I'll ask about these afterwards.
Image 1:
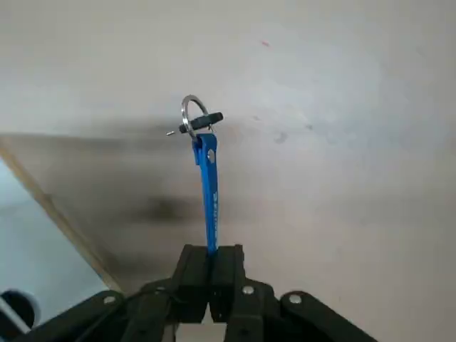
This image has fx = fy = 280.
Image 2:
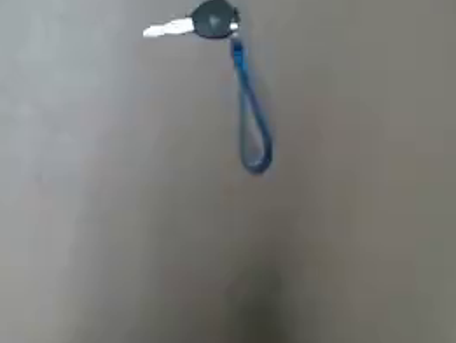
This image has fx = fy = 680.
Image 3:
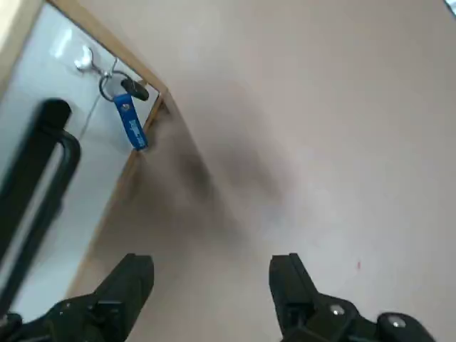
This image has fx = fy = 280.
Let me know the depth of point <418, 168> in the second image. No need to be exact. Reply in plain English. Point <418, 168> in the second image appears at a camera distance of 53 cm.
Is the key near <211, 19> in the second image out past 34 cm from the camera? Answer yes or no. yes
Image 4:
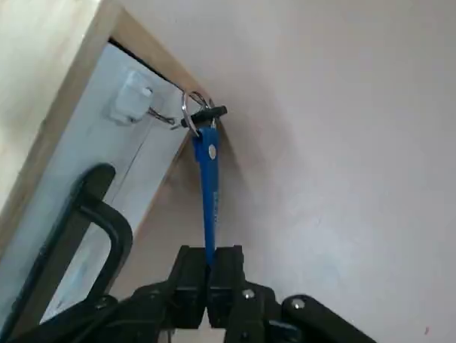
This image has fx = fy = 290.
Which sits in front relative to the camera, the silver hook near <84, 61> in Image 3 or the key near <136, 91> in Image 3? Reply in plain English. The silver hook near <84, 61> in Image 3 and the key near <136, 91> in Image 3 differ in depth, and the closer of them is the silver hook.
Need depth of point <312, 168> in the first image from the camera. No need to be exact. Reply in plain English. The z-distance from the camera to point <312, 168> in the first image is 32 cm.
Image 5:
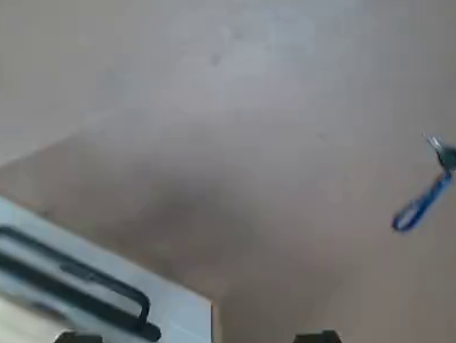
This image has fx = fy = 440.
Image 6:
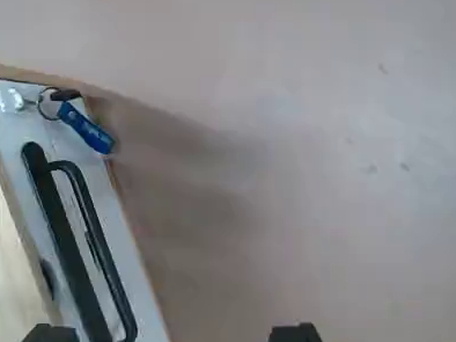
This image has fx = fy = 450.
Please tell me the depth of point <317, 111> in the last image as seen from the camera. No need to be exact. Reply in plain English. Point <317, 111> in the last image appears at a camera distance of 48 cm.
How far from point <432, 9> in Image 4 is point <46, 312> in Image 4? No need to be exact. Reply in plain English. The segment joining point <46, 312> in Image 4 and point <432, 9> in Image 4 has a length of 40 cm.
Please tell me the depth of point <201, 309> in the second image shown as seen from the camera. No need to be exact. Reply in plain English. Point <201, 309> in the second image shown lies at roughly 51 cm from the camera.
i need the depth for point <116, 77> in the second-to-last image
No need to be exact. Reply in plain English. Point <116, 77> in the second-to-last image has a depth from the camera of 53 cm.
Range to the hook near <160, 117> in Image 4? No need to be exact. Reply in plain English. The estimated depth of the hook near <160, 117> in Image 4 from the camera is 18 cm.
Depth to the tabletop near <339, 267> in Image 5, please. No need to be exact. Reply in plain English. The depth of the tabletop near <339, 267> in Image 5 is 58 cm.
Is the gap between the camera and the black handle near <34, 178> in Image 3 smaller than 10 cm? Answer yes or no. no
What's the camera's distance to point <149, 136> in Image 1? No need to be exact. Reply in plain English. Along the camera's viewing axis, point <149, 136> in Image 1 is 31 cm out.
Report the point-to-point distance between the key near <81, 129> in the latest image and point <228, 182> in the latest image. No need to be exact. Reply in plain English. In the real scene, the key near <81, 129> in the latest image and point <228, 182> in the latest image are separated by 17 cm, point to point.
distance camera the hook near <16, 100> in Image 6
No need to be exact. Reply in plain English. The hook near <16, 100> in Image 6 appears at a camera distance of 35 cm.
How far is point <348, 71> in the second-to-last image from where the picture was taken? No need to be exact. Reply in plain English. From the lens, point <348, 71> in the second-to-last image is about 55 cm away.
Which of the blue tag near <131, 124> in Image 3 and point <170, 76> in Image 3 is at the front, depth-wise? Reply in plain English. Looking at the blue tag near <131, 124> in Image 3 and point <170, 76> in Image 3, what sits nearer the lens is the blue tag near <131, 124> in Image 3.
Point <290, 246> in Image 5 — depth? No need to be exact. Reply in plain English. From where the picture was taken, point <290, 246> in Image 5 is about 58 cm away.
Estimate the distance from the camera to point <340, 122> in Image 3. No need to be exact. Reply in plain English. The distance from the camera to point <340, 122> in Image 3 comes out to 33 cm.
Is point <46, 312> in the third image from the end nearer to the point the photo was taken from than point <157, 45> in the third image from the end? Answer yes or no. no
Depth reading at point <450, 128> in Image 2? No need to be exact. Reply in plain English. Point <450, 128> in Image 2 is at a depth of 53 cm.
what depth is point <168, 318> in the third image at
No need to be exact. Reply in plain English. Point <168, 318> in the third image sits 35 cm from the camera.
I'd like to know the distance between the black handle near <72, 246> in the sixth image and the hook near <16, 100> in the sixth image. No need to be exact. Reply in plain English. Straight-line distance, the black handle near <72, 246> in the sixth image to the hook near <16, 100> in the sixth image: 13 cm.
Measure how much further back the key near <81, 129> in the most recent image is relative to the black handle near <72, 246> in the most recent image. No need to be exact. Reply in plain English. From the viewpoint, the key near <81, 129> in the most recent image is farther than the black handle near <72, 246> in the most recent image by approximately 6 cm.
